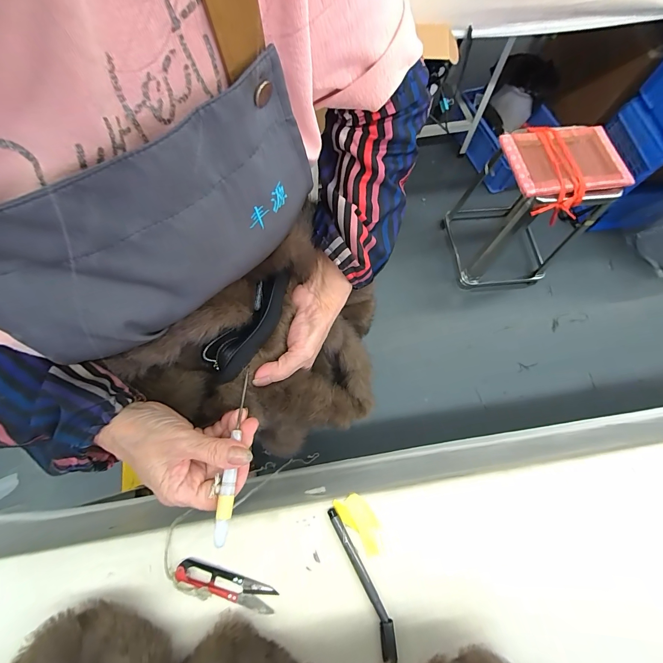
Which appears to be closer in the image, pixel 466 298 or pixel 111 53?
pixel 111 53

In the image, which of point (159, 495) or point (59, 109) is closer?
point (59, 109)

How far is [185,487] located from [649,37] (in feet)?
7.007

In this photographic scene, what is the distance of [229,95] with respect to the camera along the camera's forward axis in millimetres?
165

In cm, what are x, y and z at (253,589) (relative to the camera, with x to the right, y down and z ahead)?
(-8.2, 27.1, 33.8)

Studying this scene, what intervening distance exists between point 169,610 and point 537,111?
2.248m

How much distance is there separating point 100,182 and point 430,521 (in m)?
0.432

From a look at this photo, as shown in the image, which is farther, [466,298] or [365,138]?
[466,298]

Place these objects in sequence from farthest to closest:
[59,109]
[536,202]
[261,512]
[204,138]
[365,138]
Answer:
[536,202] > [261,512] > [365,138] > [204,138] > [59,109]

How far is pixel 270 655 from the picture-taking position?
0.299 m

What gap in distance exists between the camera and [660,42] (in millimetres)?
1238

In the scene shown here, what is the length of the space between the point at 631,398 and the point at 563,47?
5.367ft

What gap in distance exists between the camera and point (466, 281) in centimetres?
137.4

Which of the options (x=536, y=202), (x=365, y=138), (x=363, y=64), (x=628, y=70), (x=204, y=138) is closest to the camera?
(x=204, y=138)

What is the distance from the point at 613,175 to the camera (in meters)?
0.974

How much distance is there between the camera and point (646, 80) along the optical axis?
4.165 feet

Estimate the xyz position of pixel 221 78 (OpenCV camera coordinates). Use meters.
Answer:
(-0.059, -0.136, 0.172)

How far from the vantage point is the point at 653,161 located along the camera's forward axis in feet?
3.997

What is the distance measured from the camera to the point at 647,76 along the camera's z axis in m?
1.272

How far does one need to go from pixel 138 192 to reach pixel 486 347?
55.56 inches

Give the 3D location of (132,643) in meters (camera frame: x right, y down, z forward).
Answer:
(-0.180, 0.282, 0.291)

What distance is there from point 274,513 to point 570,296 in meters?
1.620

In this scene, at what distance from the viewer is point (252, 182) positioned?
0.209 meters
